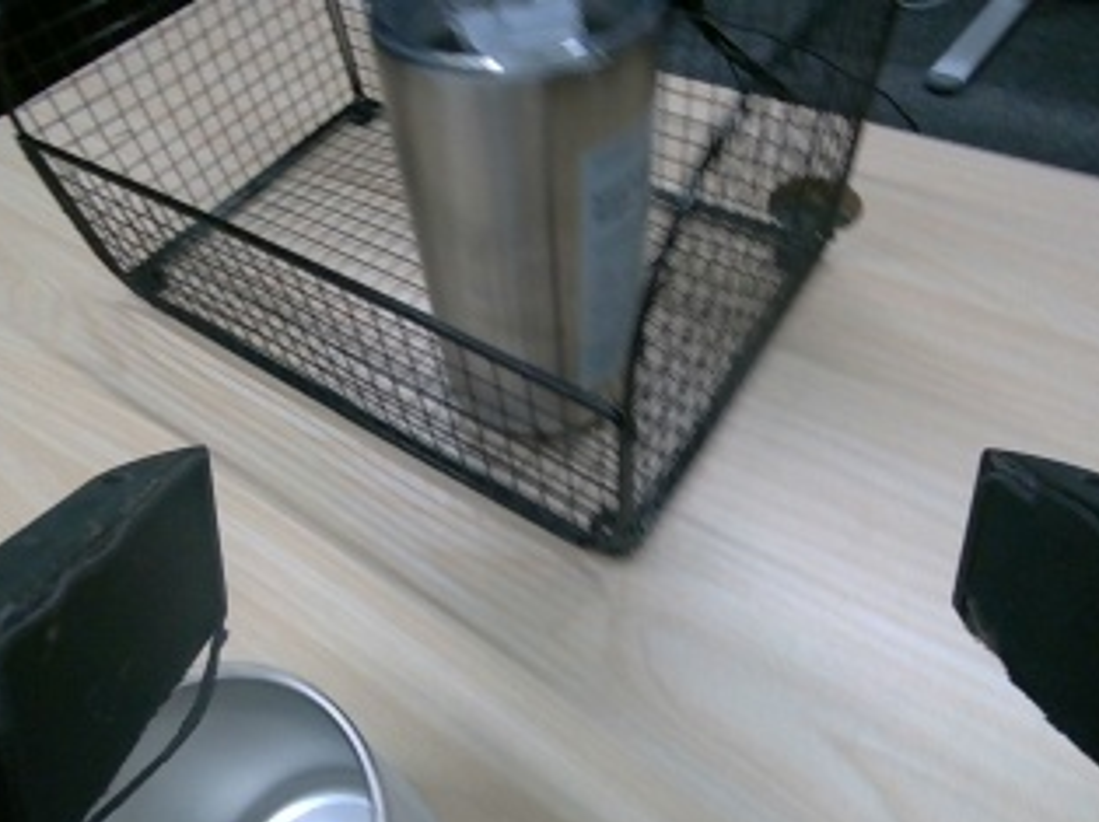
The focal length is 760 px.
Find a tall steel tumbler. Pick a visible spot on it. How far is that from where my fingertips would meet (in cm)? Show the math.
Where the fingertips would meet: at (580, 463), depth ≈ 11.2 cm
Tall steel tumbler: at (519, 89), depth ≈ 20.0 cm
Forward = object depth − fingertip depth = 20.0 − 11.2 = 8.8 cm
Right of the fingertips ≈ -0.9 cm
Down from the fingertips ≈ -9.4 cm
Total distance = √(forward² + right² + down²) = √(8.8² + (-0.9)² + (-9.4)²) = 12.9 cm
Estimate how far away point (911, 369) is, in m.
0.34
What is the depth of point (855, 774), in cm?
24.6
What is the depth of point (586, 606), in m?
0.29
